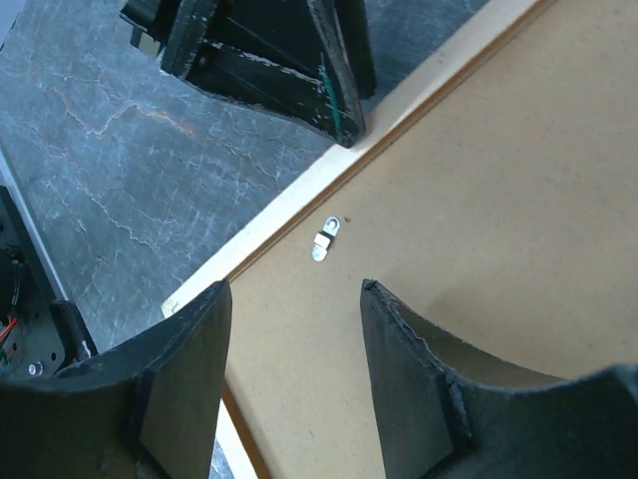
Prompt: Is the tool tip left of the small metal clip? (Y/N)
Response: Y

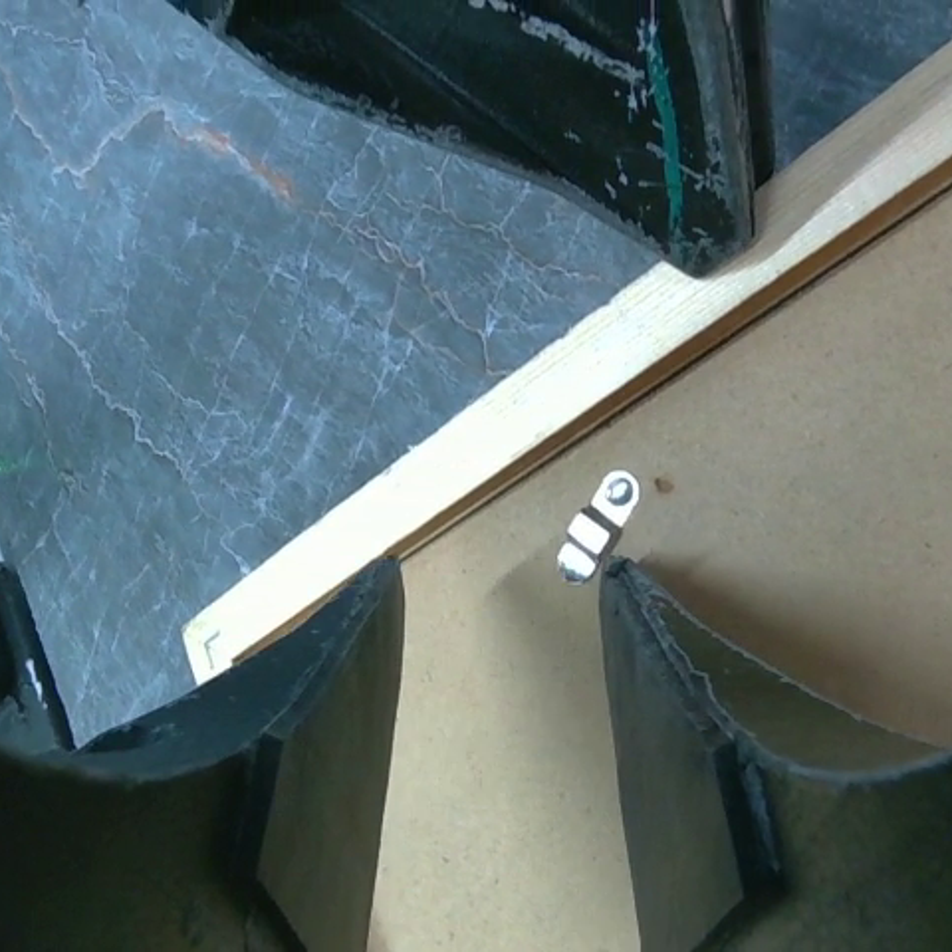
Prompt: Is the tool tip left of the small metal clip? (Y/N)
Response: Y

